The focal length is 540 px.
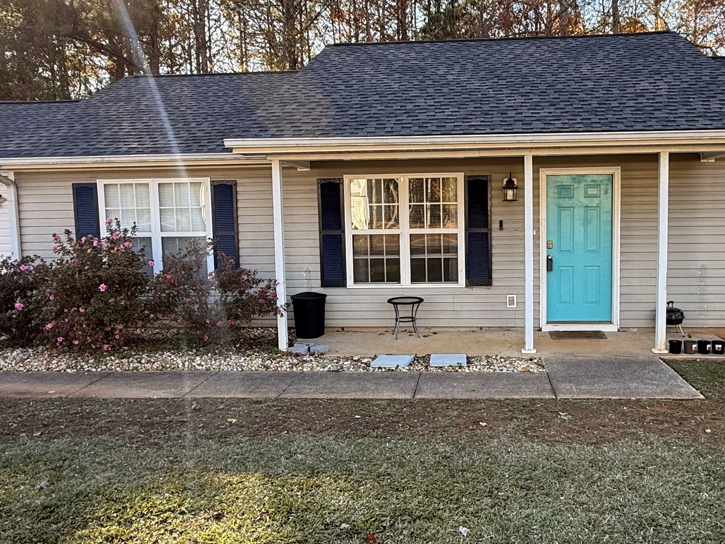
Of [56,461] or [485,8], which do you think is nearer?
[56,461]

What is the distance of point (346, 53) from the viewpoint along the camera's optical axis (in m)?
9.96

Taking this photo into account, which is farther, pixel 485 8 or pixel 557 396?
pixel 485 8

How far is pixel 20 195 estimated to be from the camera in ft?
29.8

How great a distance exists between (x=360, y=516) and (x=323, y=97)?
650cm

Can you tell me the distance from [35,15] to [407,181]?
11377mm

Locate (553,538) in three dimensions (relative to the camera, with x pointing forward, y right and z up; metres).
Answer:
(2.72, 1.00, -1.39)

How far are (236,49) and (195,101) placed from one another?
8402mm

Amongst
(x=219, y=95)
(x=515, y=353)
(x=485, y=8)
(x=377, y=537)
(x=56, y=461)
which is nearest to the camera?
(x=377, y=537)

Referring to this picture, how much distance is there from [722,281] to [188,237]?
7.68 m

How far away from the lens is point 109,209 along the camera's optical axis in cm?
876

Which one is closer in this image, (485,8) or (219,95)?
(219,95)

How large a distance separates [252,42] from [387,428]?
50.0 ft

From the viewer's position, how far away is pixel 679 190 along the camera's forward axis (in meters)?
6.84

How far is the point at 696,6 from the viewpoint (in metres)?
14.9

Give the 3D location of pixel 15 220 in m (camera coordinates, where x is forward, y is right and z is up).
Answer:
(9.08, -5.12, 0.78)

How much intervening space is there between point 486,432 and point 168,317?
4847mm

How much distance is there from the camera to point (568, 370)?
5.68 metres

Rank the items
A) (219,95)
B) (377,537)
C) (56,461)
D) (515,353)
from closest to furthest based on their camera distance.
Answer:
(377,537), (56,461), (515,353), (219,95)

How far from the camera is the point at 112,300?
7180 millimetres

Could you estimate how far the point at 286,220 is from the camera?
8.11 m

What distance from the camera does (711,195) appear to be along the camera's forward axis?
6756 millimetres

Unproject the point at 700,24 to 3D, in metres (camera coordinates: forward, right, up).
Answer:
(15.04, 10.26, 7.52)
